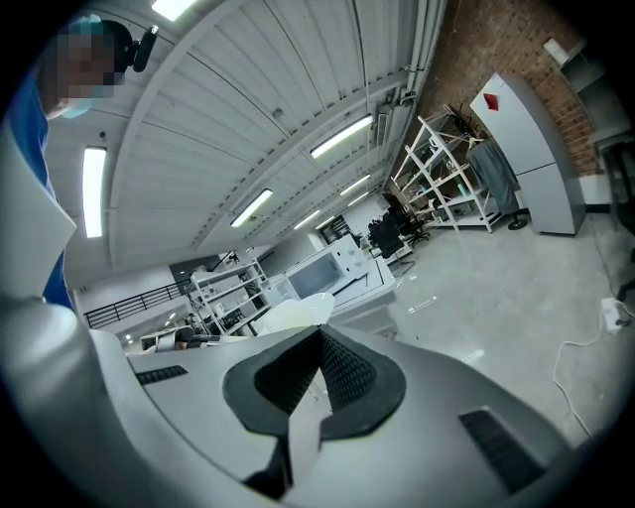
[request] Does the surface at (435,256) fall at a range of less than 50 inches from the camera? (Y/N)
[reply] N
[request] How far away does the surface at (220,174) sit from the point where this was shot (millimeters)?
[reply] 1943 millimeters
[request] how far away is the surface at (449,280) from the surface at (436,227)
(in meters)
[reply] 2.970 meters
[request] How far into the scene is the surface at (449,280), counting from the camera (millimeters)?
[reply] 1427 millimeters
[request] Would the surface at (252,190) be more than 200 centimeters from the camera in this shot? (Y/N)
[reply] Y
